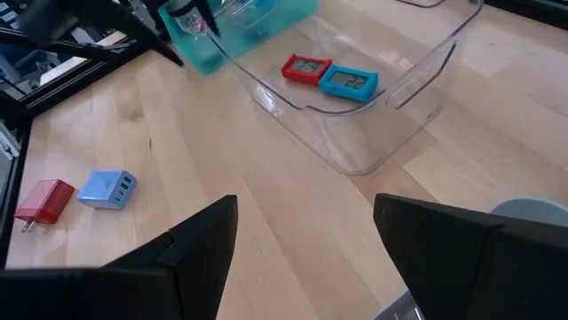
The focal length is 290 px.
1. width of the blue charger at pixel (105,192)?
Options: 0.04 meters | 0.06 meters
0.06 meters
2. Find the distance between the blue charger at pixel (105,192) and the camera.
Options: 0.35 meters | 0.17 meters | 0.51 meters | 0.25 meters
0.35 meters
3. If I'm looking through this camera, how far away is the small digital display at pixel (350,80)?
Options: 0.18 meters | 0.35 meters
0.35 meters
